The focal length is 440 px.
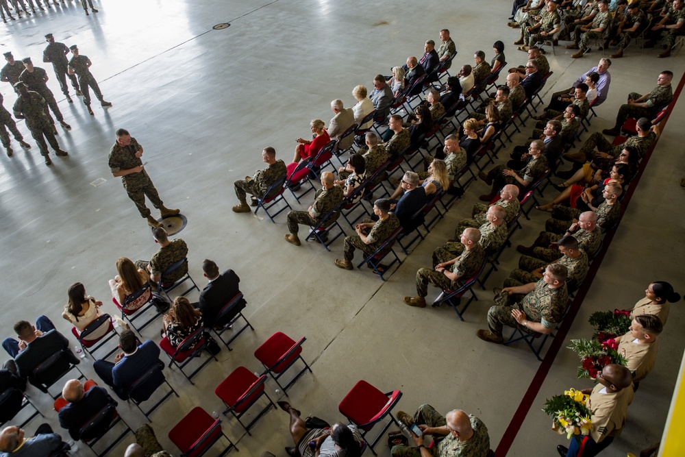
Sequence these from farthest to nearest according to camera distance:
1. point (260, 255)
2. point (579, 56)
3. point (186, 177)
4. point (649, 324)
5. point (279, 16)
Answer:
point (279, 16)
point (579, 56)
point (186, 177)
point (260, 255)
point (649, 324)

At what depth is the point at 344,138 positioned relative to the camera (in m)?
7.95

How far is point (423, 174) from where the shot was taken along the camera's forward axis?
7.14 metres

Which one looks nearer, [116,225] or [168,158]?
[116,225]

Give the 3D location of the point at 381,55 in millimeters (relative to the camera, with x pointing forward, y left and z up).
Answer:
(12055, -1080, 4735)

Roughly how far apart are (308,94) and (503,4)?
822cm

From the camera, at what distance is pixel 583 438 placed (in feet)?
12.7

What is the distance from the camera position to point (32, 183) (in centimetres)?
880

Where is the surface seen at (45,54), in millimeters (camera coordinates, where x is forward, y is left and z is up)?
(10844, 7327, 4293)

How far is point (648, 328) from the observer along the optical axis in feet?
13.1

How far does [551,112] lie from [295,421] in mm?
7665

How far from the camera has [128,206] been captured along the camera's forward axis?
802 centimetres

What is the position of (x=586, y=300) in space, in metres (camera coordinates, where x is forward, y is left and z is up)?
(5.80, -3.22, -0.95)

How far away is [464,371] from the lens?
5.11 m

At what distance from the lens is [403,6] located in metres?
15.0

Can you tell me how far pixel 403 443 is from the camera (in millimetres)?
4449

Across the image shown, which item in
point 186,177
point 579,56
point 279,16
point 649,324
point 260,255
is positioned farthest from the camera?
point 279,16

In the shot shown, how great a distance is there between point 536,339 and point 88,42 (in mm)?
16260

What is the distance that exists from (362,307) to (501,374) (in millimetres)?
1880

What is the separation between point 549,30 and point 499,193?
21.6 ft

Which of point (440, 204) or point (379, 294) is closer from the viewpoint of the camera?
point (379, 294)

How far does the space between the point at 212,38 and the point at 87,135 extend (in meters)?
5.82

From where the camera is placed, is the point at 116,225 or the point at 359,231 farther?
the point at 116,225
